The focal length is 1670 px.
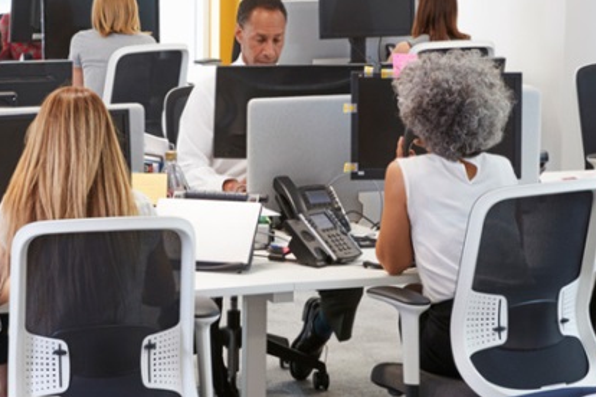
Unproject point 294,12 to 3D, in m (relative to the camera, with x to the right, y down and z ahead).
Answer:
(-0.02, -1.01, 9.11)

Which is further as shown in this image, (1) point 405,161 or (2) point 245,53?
(2) point 245,53

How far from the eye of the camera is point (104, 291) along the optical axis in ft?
12.4

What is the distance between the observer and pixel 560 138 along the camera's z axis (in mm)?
9221

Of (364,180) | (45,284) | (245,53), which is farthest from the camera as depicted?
(245,53)

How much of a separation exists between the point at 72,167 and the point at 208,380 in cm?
70

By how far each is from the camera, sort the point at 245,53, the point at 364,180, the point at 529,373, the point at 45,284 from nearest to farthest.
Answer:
the point at 45,284 < the point at 529,373 < the point at 364,180 < the point at 245,53

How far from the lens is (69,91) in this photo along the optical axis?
400 cm

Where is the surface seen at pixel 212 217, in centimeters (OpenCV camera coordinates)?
(-24, 5, 463)

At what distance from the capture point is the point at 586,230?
4369mm

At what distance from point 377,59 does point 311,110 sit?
4156 millimetres

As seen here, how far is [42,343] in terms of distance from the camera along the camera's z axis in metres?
3.75

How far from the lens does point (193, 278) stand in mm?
3840

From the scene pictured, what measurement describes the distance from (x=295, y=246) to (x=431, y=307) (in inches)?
18.5

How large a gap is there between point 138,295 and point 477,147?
3.70 feet

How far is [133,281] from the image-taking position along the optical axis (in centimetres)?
378

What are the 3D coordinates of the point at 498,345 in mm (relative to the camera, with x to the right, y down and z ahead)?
(511, 377, 4354)

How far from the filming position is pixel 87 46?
25.5 feet

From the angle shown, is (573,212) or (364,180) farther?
(364,180)

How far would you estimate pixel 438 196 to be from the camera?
4424mm

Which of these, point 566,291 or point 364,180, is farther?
point 364,180

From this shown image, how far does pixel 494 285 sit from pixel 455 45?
3.27 m

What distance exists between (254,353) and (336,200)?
0.64 metres
